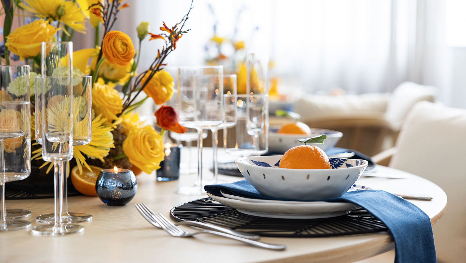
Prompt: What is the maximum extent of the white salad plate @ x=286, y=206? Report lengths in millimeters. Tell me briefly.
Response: Around 234 millimetres, longest side.

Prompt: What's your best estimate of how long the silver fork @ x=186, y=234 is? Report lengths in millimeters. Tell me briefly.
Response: 204 millimetres or so.

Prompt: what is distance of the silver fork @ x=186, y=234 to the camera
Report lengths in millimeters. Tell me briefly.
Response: 1032 millimetres.

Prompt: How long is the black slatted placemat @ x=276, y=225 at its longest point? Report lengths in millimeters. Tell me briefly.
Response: Probably 341 millimetres.

